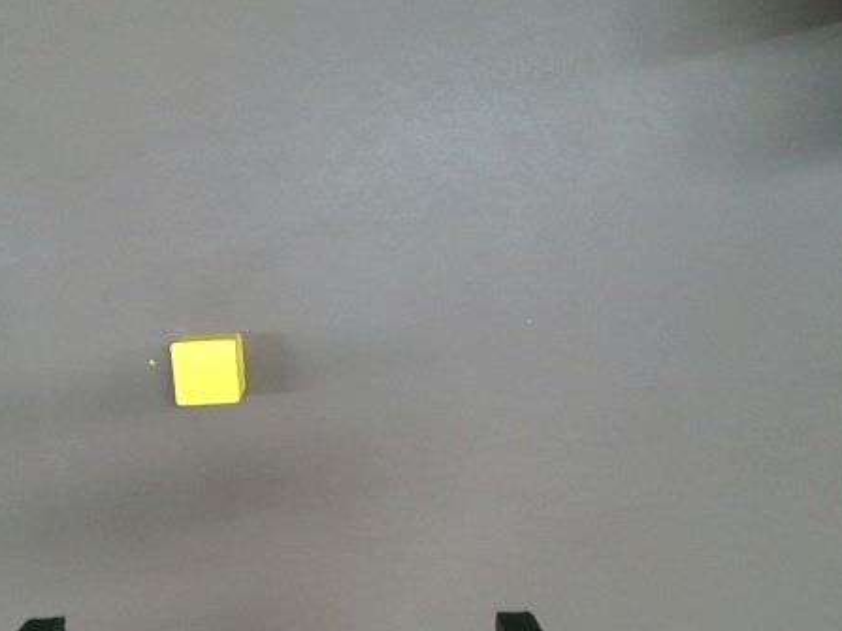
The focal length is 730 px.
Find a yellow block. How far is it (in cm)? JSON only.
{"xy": [208, 370], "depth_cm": 55.2}
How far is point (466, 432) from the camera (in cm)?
60.7
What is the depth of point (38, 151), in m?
0.578
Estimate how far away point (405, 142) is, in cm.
56.8
